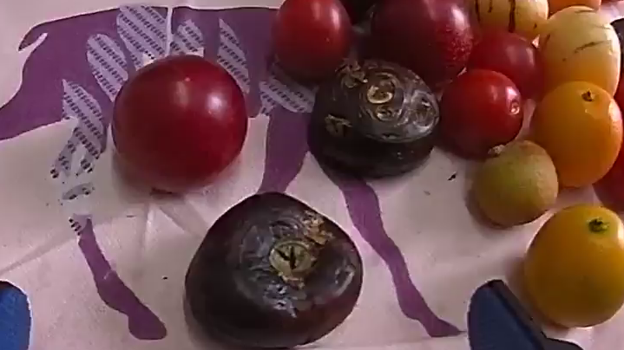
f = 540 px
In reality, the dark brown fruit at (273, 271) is 1.7 in wide.
